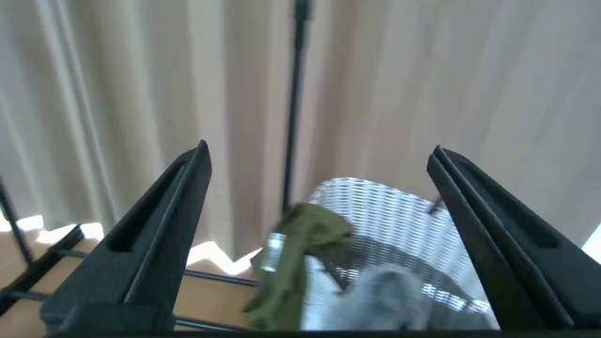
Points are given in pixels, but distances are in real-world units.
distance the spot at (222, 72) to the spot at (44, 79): 41.5 centimeters
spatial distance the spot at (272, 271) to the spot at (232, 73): 50.4 centimeters
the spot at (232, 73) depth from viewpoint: 75.5 centimeters
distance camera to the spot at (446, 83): 71.4 centimeters
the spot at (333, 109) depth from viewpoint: 78.4 centimeters
